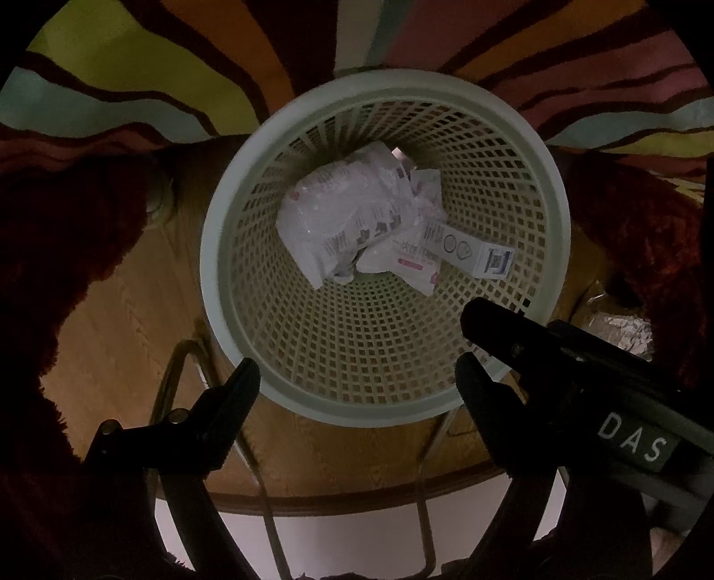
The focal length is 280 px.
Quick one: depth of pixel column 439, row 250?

229 millimetres

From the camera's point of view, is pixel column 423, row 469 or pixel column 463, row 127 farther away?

pixel column 423, row 469

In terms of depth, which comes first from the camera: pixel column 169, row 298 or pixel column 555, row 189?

pixel column 555, row 189

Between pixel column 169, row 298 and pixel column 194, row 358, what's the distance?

105 millimetres

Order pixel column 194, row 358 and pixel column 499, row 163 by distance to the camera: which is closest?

pixel column 499, row 163

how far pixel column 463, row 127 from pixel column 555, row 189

69 millimetres

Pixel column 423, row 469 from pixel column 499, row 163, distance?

780 millimetres

